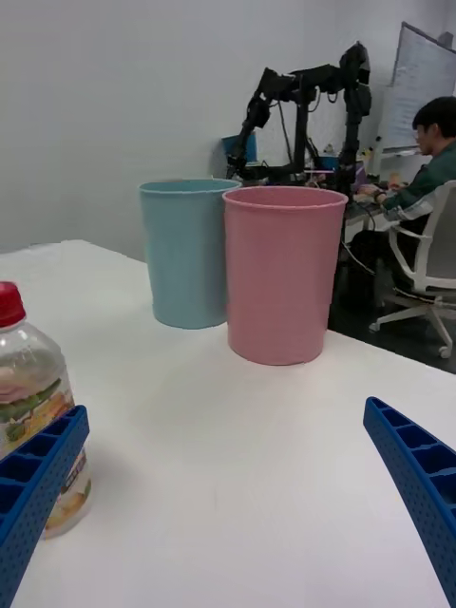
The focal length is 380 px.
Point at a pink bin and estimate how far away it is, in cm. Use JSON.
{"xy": [280, 258], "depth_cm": 44.8}
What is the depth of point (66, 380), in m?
0.281
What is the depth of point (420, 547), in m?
0.291
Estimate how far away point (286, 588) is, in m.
0.265
